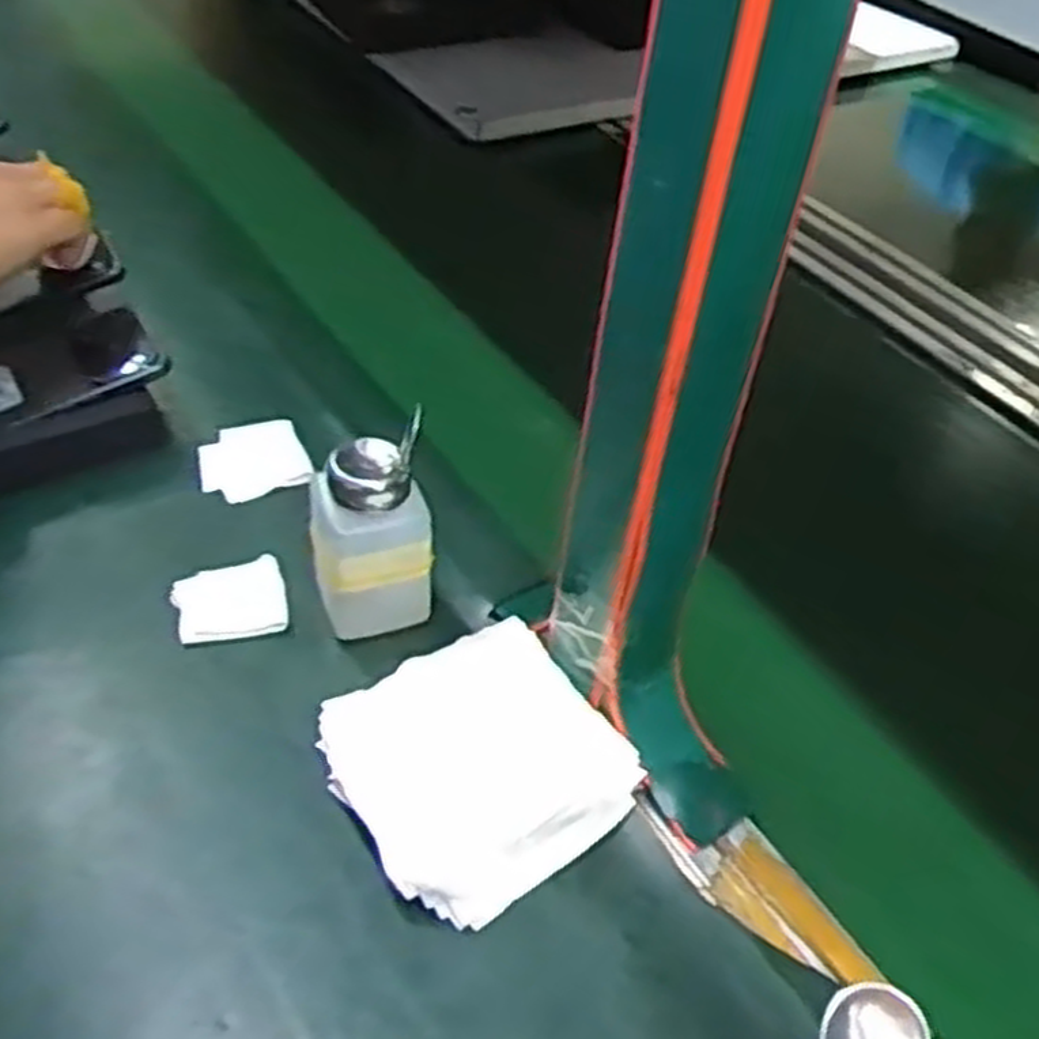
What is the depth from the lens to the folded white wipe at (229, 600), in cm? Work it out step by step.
Edge pixels: (178, 616), (286, 590)
Actual size across the view ≈ 5.9 cm
Apparent size = √((286 − 178)² + (616 − 590)²) = 111 px
Focal length ≈ 1070 px
Distance from the camera = focal length × actual size ÷ apparent size = 1070 × 5.9 ÷ 111 = 56.9 cm
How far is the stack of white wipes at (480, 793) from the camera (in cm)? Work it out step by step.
Edge pixels: (398, 666), (555, 875)
Actual size across the view ≈ 12.1 cm
Apparent size = √((555 − 398)² + (875 − 666)²) = 261 px
Distance from the camera = focal length × actual size ÷ apparent size = 1070 × 12.1 ÷ 261 = 49.6 cm
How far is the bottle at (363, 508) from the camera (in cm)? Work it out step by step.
Edge pixels: (360, 437), (379, 636)
Actual size across the view ≈ 10.2 cm
Apparent size = √((379 − 360)² + (636 − 437)²) = 200 px
Distance from the camera = focal length × actual size ÷ apparent size = 1070 × 10.2 ÷ 200 = 54.6 cm
